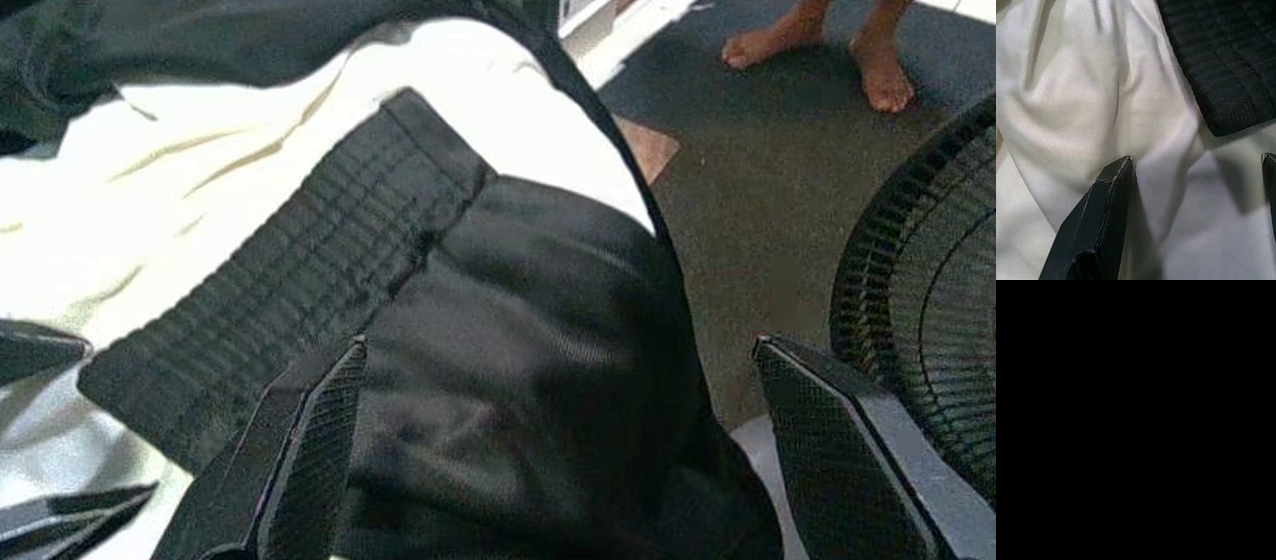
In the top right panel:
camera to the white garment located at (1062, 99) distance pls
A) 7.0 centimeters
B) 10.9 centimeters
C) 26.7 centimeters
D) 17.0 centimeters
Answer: B) 10.9 centimeters
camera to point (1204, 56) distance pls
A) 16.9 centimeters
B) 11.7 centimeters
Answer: B) 11.7 centimeters
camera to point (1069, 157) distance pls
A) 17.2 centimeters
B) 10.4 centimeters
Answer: B) 10.4 centimeters
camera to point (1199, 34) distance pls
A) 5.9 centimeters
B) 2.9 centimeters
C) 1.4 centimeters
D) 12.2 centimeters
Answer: D) 12.2 centimeters
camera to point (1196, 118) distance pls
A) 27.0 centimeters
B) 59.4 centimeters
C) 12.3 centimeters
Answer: C) 12.3 centimeters
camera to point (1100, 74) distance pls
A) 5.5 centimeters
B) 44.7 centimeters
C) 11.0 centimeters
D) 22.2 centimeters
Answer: C) 11.0 centimeters
